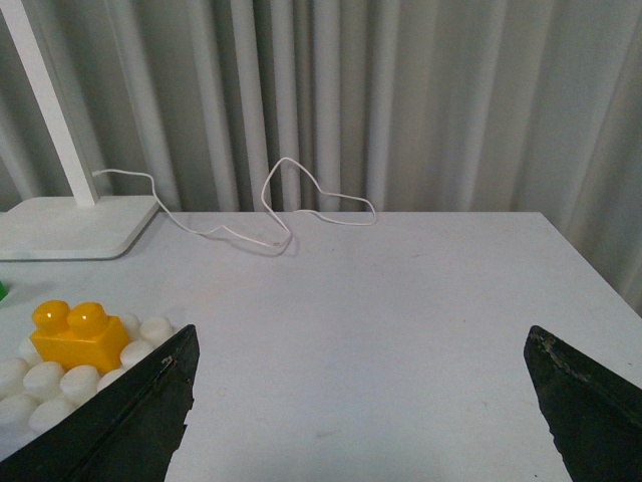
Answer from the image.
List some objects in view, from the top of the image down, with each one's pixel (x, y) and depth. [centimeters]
- gray curtain: [399, 104], 55.4 cm
- white lamp stand: [83, 225], 53.2 cm
- orange toy brick: [83, 334], 29.3 cm

